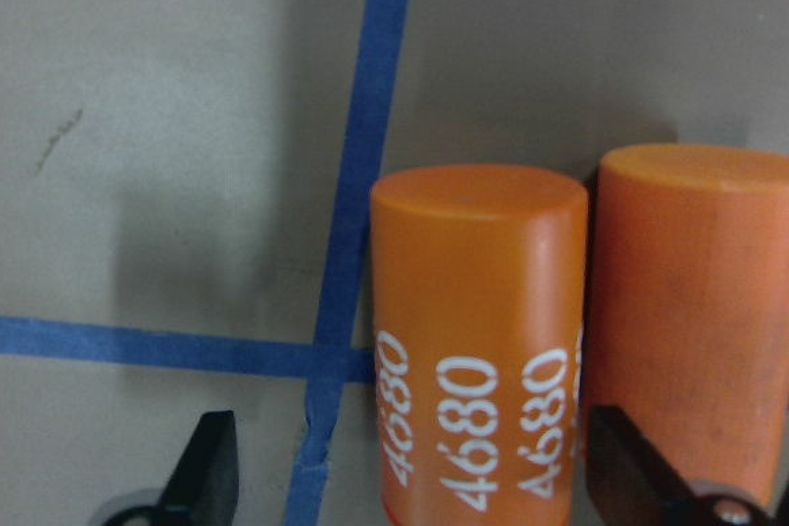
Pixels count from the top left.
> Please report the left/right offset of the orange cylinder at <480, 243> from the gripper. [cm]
right by 1.1
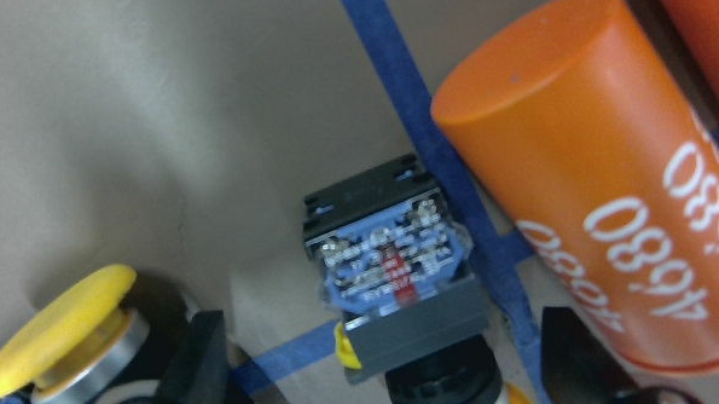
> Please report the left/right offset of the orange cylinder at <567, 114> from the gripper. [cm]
right by 3.1
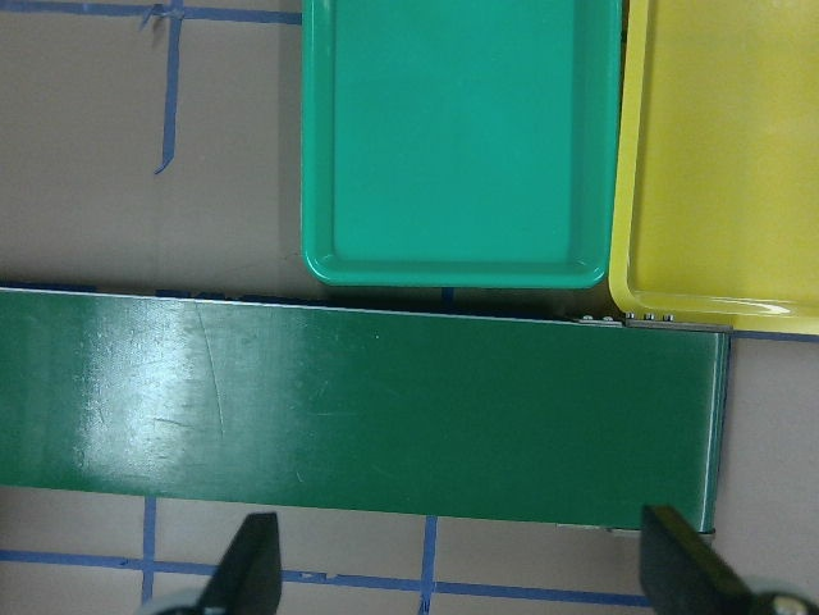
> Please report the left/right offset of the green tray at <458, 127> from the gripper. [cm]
right by 2.6
